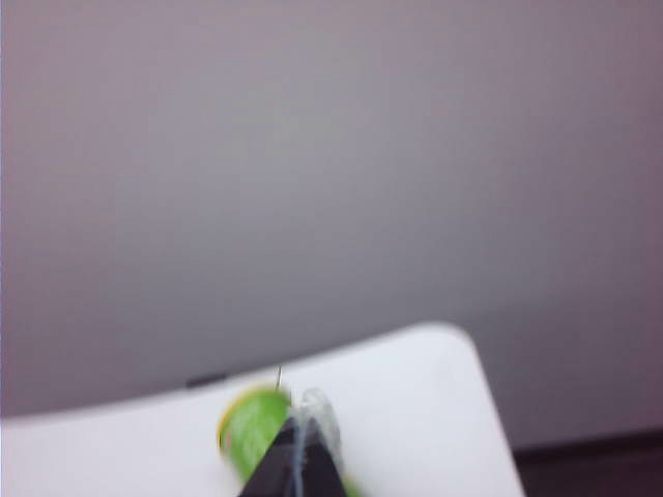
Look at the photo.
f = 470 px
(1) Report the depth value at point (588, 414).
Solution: 0.995 meters
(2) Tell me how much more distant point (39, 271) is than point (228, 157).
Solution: 0.120 meters
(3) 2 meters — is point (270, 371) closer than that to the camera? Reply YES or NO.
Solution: YES
